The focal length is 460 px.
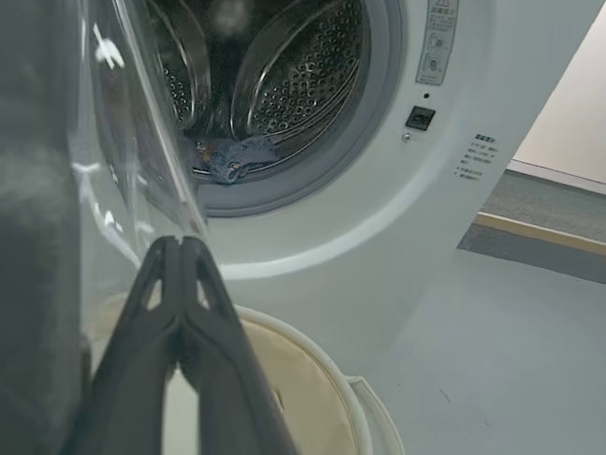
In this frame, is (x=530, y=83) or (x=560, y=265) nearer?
(x=530, y=83)

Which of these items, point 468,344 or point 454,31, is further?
point 468,344

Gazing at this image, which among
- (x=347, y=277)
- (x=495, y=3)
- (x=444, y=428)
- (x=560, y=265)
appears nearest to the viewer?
(x=495, y=3)

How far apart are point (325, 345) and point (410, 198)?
0.792ft

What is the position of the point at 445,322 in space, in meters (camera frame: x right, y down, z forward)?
(0.292, 0.200, 1.078)

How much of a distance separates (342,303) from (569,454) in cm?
55.6

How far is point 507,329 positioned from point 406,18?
877mm

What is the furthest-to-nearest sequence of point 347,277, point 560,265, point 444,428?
point 560,265, point 444,428, point 347,277

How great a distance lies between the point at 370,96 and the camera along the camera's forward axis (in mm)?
474

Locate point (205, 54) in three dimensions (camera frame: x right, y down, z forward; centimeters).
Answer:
(-16.9, -30.6, 79.2)

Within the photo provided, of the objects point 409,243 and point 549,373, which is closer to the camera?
point 409,243

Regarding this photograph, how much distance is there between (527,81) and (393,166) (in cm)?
14.0

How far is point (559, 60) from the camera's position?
45.5 cm

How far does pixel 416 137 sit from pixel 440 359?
0.604 m

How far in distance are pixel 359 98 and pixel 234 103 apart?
41.6 cm

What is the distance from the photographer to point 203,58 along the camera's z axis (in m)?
0.794

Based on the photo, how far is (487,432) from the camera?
869 millimetres

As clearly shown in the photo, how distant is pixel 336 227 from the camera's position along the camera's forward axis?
564 mm

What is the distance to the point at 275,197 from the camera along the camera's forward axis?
0.536m

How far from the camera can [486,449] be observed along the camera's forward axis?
83.8 cm

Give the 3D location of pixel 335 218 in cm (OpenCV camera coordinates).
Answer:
(3.5, -0.9, 55.7)

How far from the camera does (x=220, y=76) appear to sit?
81.7cm

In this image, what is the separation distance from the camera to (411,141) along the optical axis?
1.667 feet
